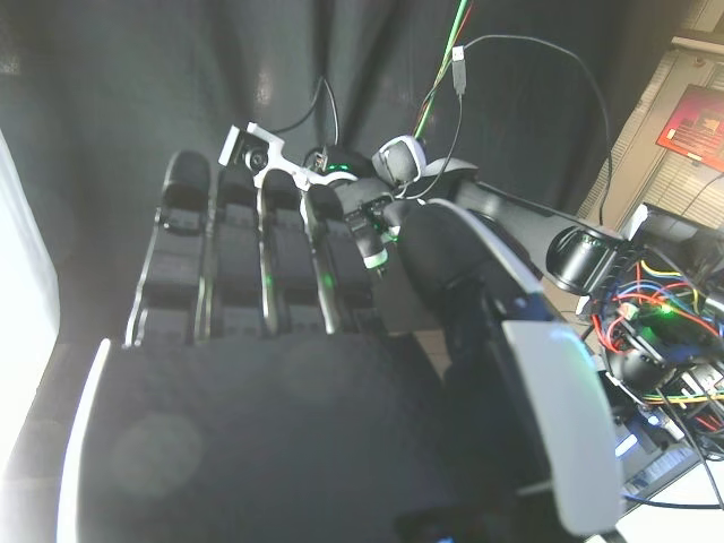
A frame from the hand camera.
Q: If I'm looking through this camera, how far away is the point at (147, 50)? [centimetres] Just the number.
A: 62.8
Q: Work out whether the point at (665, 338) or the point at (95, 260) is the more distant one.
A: point at (95, 260)
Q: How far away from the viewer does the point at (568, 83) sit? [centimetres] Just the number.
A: 91.7
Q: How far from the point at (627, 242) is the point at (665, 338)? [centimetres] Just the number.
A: 14.6
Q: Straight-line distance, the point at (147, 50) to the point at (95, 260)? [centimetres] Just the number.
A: 45.7
